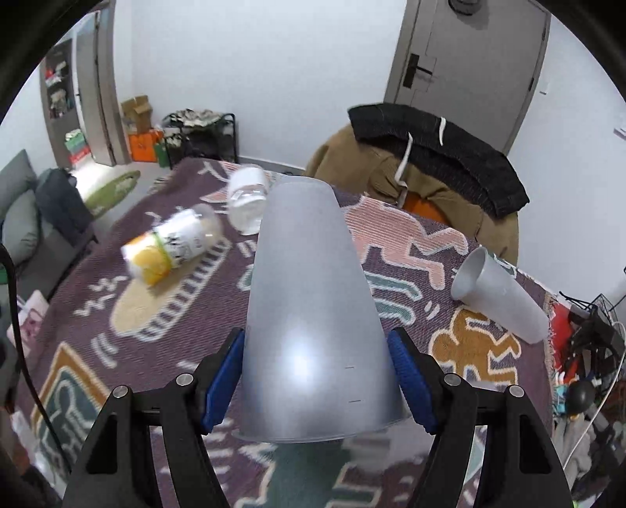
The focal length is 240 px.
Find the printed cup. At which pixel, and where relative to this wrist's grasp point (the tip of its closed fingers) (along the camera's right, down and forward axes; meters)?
(168, 246), offset (-0.177, -0.062, 0.119)

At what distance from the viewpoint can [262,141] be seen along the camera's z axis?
1.643 metres

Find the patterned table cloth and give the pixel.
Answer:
(98, 313)

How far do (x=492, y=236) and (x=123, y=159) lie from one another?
304.3cm

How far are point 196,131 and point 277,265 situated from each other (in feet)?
6.447

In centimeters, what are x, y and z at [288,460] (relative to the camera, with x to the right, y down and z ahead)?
(-2.6, 18.2, 17.3)

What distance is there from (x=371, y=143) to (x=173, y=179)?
0.441m

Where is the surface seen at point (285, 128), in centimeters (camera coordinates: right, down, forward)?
(-22.8, -101.0, 152.3)

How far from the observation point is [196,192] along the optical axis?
385 mm

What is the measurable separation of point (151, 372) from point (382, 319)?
28.1cm

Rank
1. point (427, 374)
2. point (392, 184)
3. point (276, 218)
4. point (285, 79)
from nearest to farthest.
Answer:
point (427, 374)
point (276, 218)
point (392, 184)
point (285, 79)

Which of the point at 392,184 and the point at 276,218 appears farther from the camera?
the point at 392,184

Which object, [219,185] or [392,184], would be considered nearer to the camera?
[219,185]

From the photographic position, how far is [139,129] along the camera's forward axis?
1.578m

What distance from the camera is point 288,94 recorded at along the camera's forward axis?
1.309 meters

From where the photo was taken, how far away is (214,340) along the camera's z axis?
0.790ft

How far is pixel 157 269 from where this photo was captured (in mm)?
244

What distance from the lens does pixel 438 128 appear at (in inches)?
18.17

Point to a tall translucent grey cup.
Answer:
(313, 305)

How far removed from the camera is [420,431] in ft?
0.655

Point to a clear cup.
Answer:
(247, 199)
